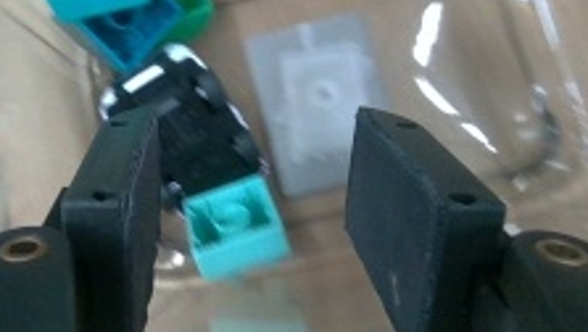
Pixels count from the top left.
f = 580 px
the spot at pixel (x=98, y=198) or the spot at pixel (x=11, y=206) farther away ... The spot at pixel (x=11, y=206).
measured distance the spot at pixel (x=249, y=296) to the spot at pixel (x=11, y=206) ... 10.9cm.
distance camera to the spot at pixel (x=518, y=30) ... 25.4cm.
true distance the spot at pixel (x=518, y=30) to the spot at pixel (x=98, y=198) ... 22.5cm.
depth at the spot at pixel (x=249, y=296) ... 23.7cm.
measured depth of the spot at pixel (x=578, y=27) ... 25.6cm.
real distance the spot at pixel (x=286, y=25) to the spot at pixel (x=257, y=98) ... 3.5cm.
